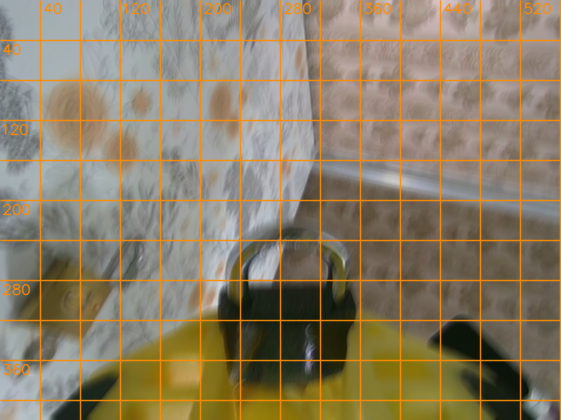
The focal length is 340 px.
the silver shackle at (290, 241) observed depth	79 mm.
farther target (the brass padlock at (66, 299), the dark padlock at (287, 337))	The brass padlock.
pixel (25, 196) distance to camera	177 mm.
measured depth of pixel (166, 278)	328 mm.
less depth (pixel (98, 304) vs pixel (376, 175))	Pixel (98, 304).
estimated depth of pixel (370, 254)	813 mm.
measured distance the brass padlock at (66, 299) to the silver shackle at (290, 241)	181 mm.
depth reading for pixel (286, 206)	709 mm.
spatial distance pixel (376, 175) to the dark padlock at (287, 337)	843 mm.
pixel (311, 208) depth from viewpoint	883 mm.
